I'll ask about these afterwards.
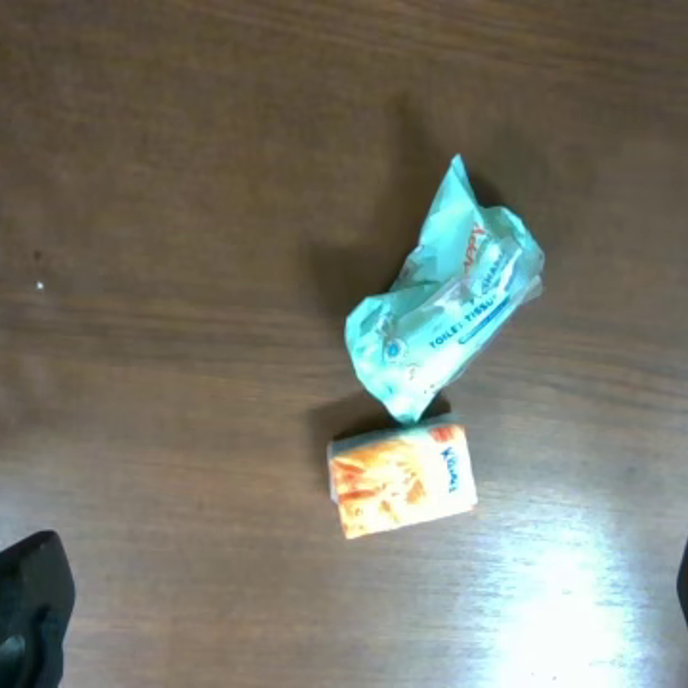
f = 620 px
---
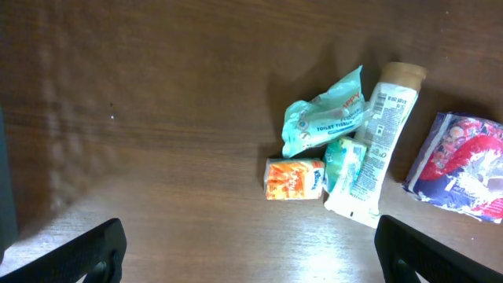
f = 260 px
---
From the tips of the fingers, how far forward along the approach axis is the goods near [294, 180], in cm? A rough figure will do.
Approx. 20 centimeters
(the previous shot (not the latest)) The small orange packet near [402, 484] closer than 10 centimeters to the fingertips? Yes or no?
No
